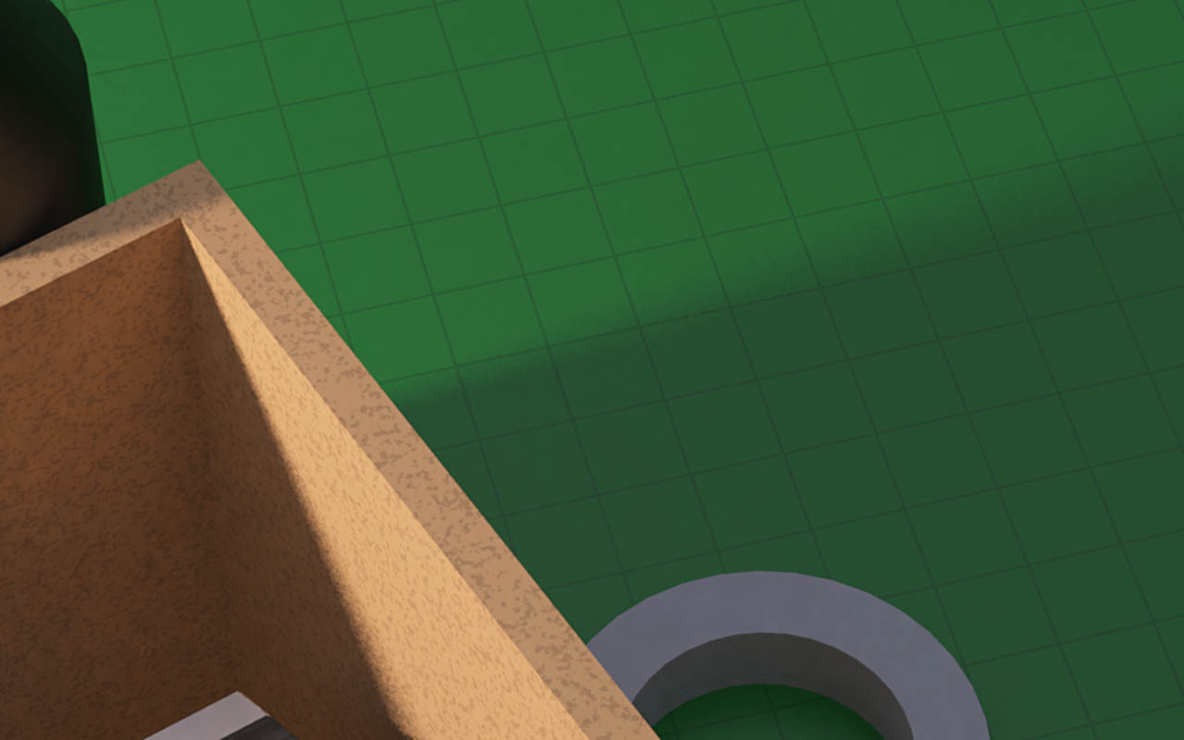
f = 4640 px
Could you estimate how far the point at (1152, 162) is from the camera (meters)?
approximately 1.328 meters
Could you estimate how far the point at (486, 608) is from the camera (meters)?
approximately 0.969 meters
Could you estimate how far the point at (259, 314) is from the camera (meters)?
approximately 1.017 meters
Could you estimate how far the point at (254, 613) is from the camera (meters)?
approximately 1.135 meters
